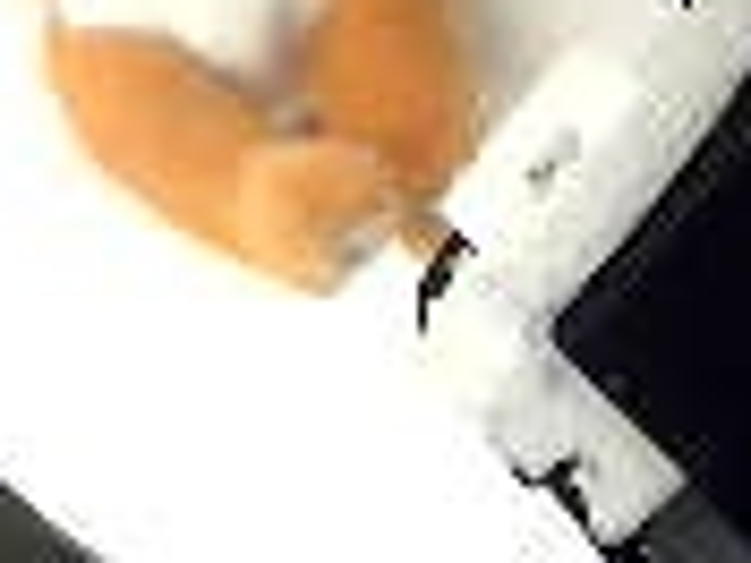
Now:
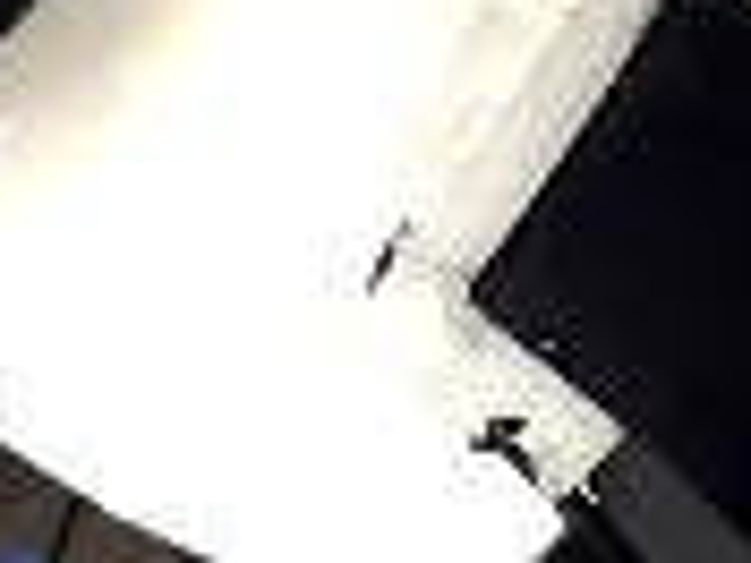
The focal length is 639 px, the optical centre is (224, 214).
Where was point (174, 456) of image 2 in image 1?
out of view
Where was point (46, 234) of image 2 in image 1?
out of view
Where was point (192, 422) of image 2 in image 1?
out of view
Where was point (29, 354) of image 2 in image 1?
out of view
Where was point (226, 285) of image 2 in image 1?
out of view
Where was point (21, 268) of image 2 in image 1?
out of view
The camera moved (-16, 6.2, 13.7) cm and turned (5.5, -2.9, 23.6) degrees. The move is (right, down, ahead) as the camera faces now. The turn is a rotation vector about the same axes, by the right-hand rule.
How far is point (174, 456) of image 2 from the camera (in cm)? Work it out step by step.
In image 1: out of view, so can't triangulate
Depth by eye ~ 33.0 cm
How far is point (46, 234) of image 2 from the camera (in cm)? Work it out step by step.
In image 1: out of view, so can't triangulate
Depth by eye ~ 28.8 cm
